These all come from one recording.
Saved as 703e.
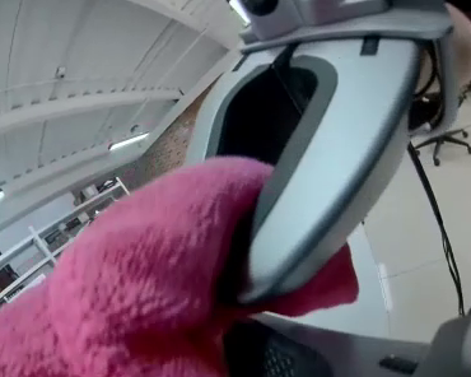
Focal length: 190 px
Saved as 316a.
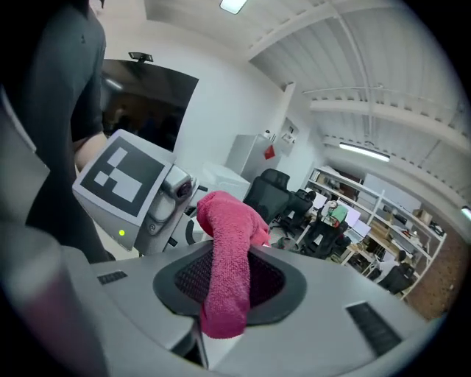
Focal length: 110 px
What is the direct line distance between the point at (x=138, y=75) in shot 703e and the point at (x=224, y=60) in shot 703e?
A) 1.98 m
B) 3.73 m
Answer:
A)
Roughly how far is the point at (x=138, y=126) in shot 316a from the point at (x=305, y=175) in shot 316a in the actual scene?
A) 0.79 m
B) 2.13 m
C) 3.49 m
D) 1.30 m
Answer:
C)
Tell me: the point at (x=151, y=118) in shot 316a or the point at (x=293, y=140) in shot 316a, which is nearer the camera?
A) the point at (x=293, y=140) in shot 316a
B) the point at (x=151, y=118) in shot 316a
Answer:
B)
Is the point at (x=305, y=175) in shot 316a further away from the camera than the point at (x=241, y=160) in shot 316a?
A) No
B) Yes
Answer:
B)
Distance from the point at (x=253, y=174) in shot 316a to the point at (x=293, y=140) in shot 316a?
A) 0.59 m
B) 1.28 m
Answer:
B)
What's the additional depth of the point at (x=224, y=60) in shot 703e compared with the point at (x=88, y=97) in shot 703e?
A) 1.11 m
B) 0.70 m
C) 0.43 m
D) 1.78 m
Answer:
D)
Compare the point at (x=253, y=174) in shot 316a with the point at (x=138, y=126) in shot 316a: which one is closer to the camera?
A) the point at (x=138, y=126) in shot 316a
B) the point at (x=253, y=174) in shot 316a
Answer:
A)
